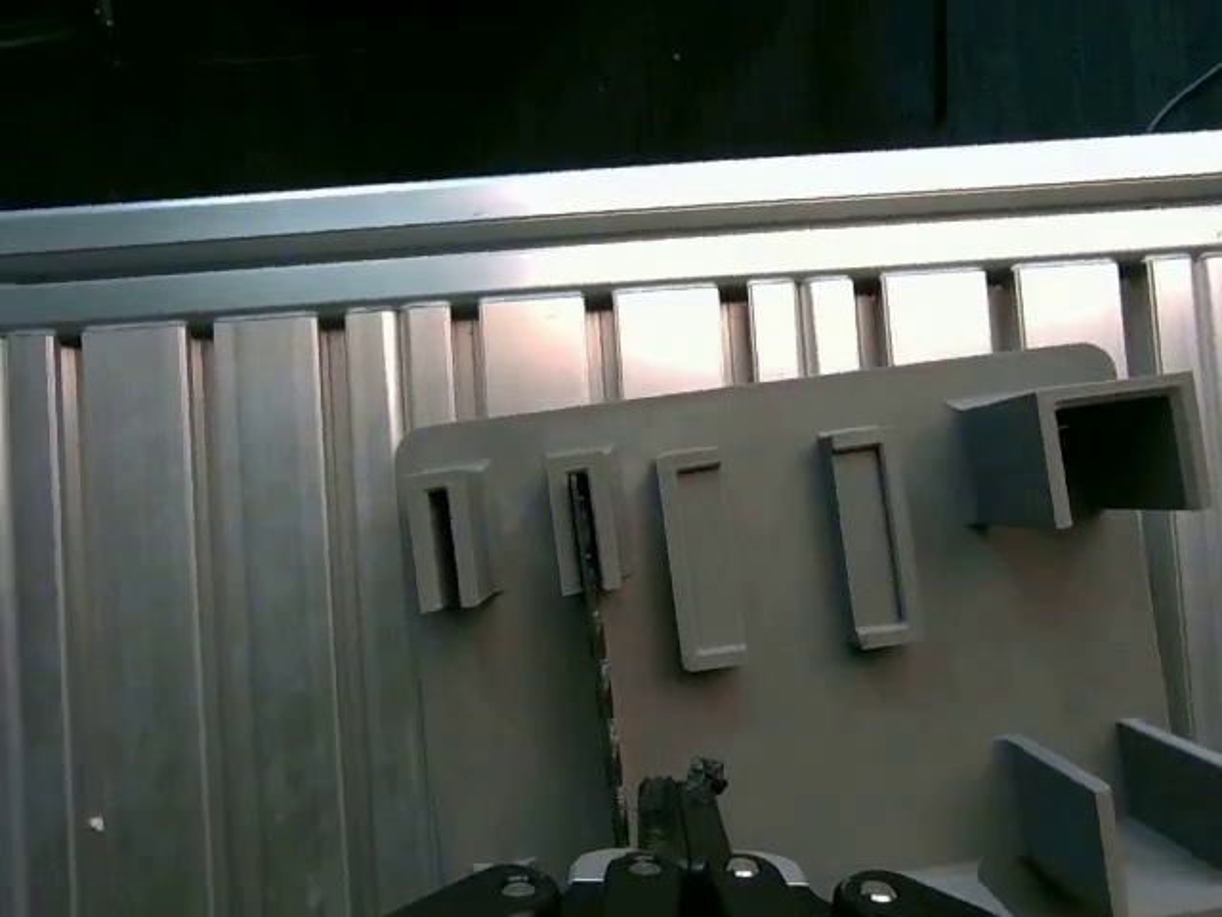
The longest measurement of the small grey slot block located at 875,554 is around 0.058 meters.
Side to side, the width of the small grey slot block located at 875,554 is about 0.019 meters.
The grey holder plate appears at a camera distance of 0.212 meters.
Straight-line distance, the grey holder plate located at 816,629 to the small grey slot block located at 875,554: 0.027 meters.
